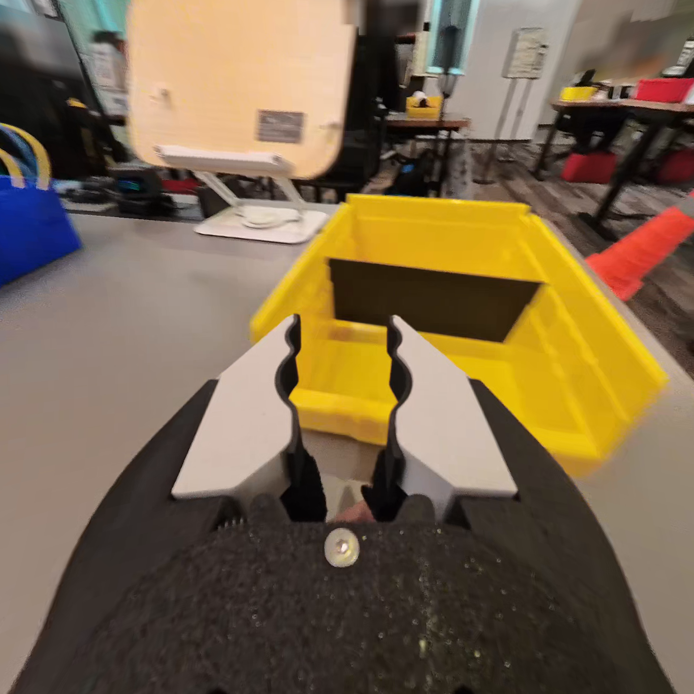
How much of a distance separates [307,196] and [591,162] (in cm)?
316.6

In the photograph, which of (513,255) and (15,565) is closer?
(15,565)

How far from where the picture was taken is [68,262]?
0.453 m

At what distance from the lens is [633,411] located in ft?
0.481

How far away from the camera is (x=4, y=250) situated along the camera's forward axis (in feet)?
1.302

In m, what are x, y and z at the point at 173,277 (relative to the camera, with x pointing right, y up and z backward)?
(-0.251, 0.101, -0.421)

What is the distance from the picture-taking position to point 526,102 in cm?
463.5

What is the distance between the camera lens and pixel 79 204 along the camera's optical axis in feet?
2.217

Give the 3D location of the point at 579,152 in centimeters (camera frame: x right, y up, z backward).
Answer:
(271.1, 226.4, -339.3)

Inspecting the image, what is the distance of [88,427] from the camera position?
9.28 inches

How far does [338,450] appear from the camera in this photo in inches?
8.69

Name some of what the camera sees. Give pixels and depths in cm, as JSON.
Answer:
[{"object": "orange cone", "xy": [638, 255], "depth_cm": 143.5}, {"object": "yellow bin", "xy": [563, 394], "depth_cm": 19.8}]

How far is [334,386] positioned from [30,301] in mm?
419

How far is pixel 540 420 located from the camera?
0.218 m

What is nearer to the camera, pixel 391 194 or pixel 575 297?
pixel 575 297

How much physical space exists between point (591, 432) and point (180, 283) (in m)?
0.466

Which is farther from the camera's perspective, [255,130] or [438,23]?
[438,23]

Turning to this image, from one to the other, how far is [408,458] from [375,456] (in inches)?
6.22
